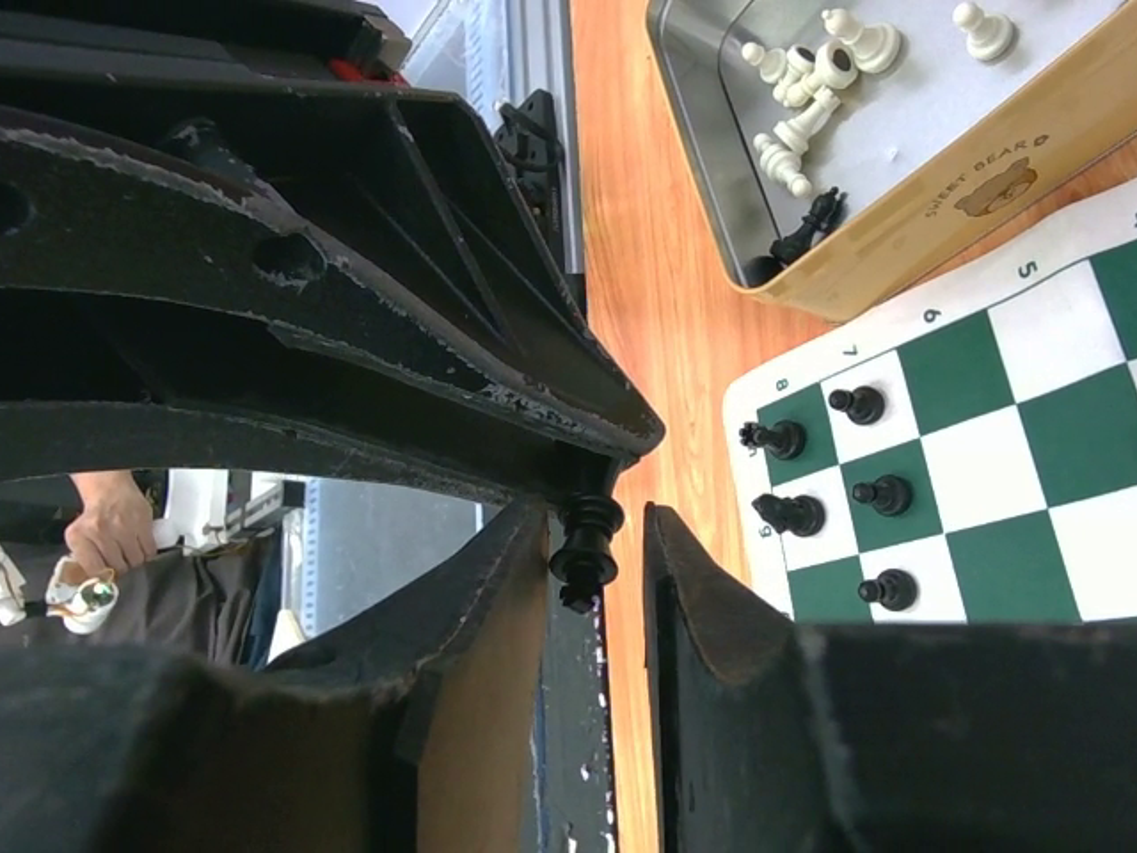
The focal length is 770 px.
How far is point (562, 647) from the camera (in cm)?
45.0
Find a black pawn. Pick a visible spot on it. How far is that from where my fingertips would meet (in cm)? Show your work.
Where the fingertips would meet: at (592, 514), depth ≈ 14.9 cm
Black pawn: at (889, 590), depth ≈ 28.5 cm
Forward = object depth - fingertip depth = 28.5 - 14.9 = 13.6 cm
Right of the fingertips ≈ 10.5 cm
Down from the fingertips ≈ 4.5 cm
Distance = √(forward² + right² + down²) = √(13.6² + 10.5² + 4.5²) = 17.8 cm
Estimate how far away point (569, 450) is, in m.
0.16
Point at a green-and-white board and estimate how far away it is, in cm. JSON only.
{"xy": [1125, 374], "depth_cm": 23.6}
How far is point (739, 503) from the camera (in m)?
0.35
